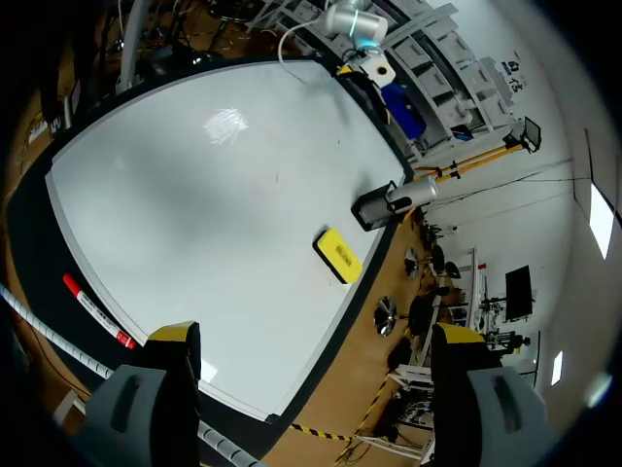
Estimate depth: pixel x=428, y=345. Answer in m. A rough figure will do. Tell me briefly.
Depth: 1.9 m.
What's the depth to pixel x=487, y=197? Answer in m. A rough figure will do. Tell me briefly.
Pixel x=487, y=197 sits about 2.0 m away.
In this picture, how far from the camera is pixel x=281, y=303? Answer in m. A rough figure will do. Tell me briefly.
The depth is 0.3 m.
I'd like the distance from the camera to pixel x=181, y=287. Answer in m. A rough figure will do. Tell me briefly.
Somewhere near 0.2 m.
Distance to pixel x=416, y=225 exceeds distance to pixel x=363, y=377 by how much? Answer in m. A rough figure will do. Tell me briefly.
It's 1.1 m farther away.
